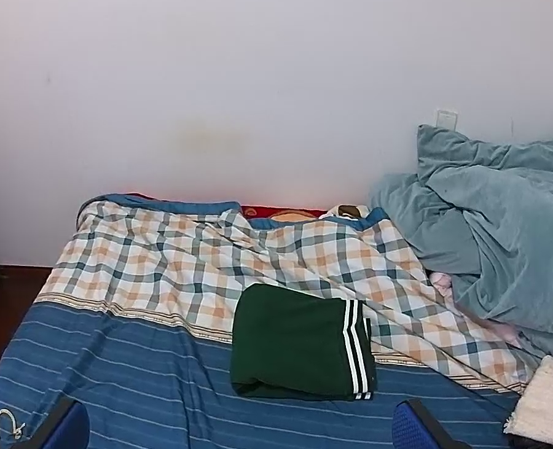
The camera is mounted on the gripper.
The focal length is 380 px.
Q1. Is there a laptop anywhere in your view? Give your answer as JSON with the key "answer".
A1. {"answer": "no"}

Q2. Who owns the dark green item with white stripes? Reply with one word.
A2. Unknown

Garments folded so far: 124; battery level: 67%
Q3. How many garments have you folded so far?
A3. I have folded 124 garments so far.

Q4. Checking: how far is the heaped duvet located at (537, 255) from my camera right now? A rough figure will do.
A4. About 709 millimeters.

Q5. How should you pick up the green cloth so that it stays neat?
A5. Grip all its layers together and lift slowly.

